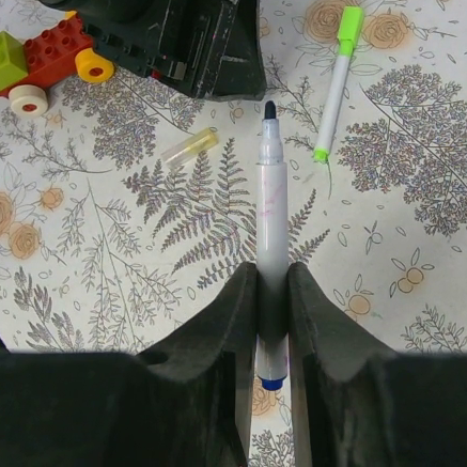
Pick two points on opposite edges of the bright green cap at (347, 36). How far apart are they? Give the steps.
Real size ≈ 3.3 cm
Edge pixels: (343, 54), (355, 6)
Size in the image = √((355 - 343)² + (54 - 6)²) = 49 px
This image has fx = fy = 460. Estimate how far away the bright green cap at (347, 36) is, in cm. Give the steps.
Distance = focal length · real size / size in the image = 460 · 3.3 / 49 = 31.0 cm
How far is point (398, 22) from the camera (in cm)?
31.0
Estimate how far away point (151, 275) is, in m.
0.32
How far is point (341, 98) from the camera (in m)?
0.31
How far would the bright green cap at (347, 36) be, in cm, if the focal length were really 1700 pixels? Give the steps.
Distance = focal length · real size / size in the image = 1700 · 3.3 / 49 = 114.5 cm
